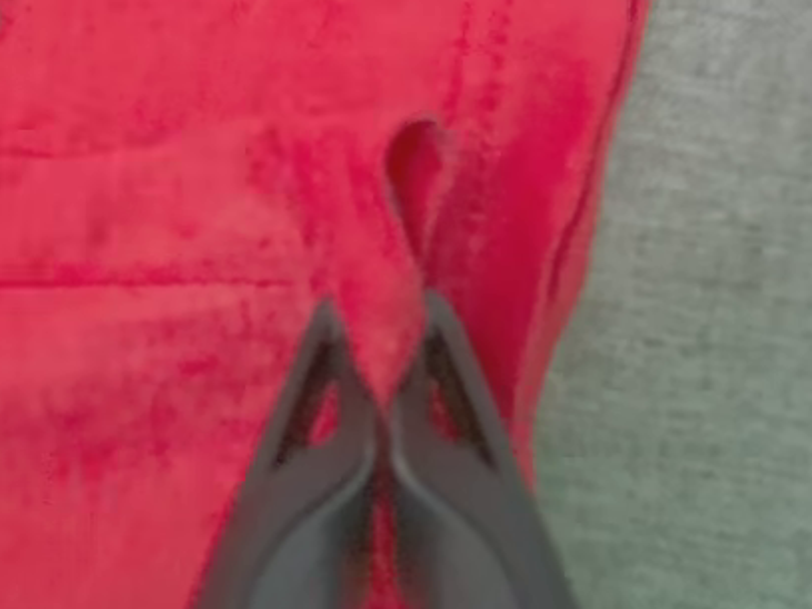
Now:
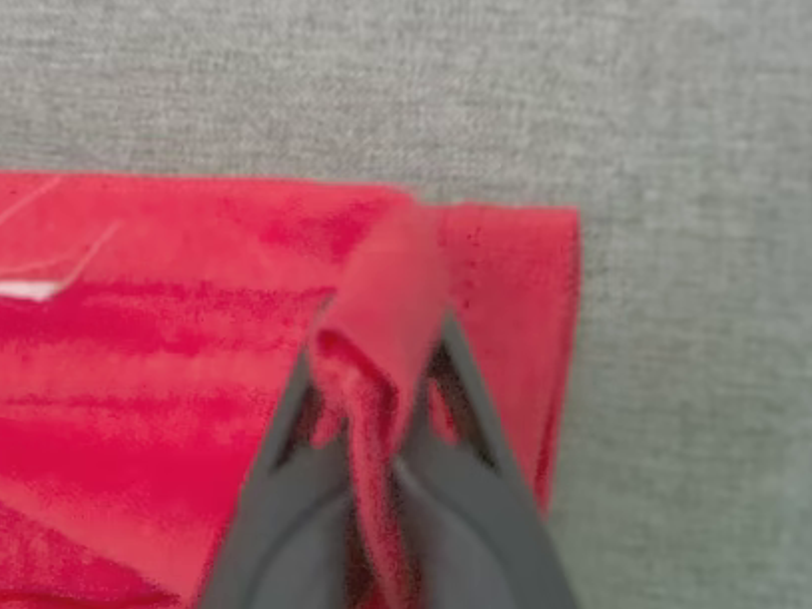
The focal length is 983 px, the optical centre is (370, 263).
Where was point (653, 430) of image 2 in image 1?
[756, 556]
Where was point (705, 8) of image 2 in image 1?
out of view
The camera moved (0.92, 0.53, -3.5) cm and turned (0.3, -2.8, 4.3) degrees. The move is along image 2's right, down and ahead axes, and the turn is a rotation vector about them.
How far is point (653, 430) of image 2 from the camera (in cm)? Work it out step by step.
In image 1: (756, 556)
Lens distortion: small
Corrected for the turn = (756, 556) rotated by (-0.3, 2.8, -4.3) degrees = (835, 536)
Disparity in x = 835 − 653 = 182 px
Pixels from centre = 835 − 370 = 465 px
Depth = (focal length × move right − pixels from centre × move ahead) / disparity = (983 × 0.92 − 465 × (-3.5)) / 182 = (904.36 − (-1627.5)) / 182 = 2531.86 / 182 = 13.9 cm
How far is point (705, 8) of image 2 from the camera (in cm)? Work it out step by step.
In image 1: out of view, so can't triangulate
Depth by eye ≈ 14.7 cm
